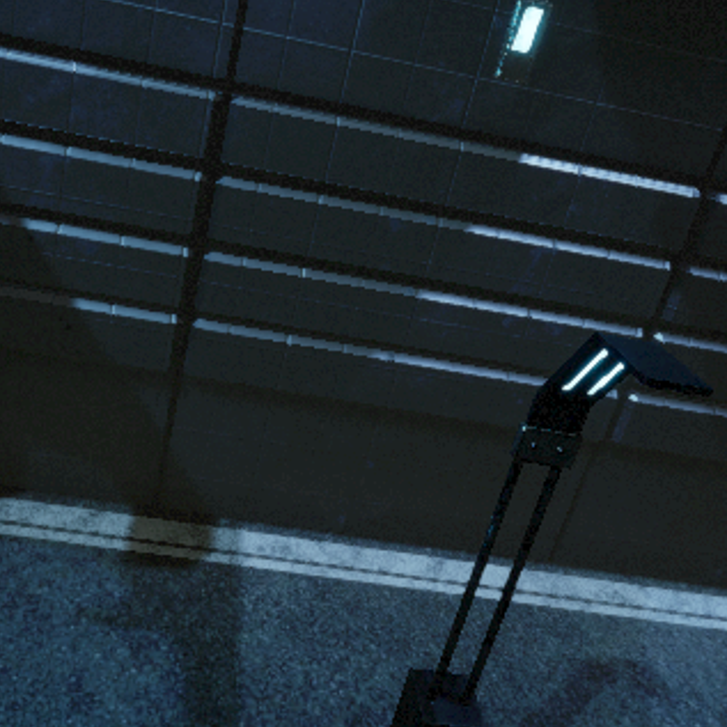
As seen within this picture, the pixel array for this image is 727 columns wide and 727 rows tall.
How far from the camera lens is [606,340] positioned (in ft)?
13.3

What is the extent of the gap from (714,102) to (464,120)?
3005 mm

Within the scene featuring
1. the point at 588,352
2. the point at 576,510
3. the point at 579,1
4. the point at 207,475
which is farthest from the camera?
the point at 576,510

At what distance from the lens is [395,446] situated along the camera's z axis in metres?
10.6

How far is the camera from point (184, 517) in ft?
34.7

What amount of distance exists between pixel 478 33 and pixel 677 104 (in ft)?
8.57

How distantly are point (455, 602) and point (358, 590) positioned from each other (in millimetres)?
1360

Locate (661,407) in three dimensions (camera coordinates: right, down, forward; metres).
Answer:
(3.96, 0.51, 10.68)

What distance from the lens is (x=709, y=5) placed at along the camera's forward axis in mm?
8516

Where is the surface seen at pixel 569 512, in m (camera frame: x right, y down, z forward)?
(2.97, 2.13, 11.69)

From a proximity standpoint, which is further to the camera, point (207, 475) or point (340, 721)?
point (207, 475)

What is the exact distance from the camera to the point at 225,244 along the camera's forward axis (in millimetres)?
8715

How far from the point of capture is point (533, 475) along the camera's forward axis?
11.2 m

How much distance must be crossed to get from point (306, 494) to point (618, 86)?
22.0ft

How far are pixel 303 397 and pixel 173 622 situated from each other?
10.5ft

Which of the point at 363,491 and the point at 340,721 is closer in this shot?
the point at 340,721

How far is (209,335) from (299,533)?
3464 millimetres

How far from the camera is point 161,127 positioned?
792 centimetres

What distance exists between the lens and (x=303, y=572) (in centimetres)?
1029

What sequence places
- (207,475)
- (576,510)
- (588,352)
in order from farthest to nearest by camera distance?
(576,510)
(207,475)
(588,352)

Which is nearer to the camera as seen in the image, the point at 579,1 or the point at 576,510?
the point at 579,1

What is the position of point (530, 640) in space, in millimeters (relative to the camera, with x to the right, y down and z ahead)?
(2091, 3550, 10401)

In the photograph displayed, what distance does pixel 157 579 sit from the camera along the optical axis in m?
9.41
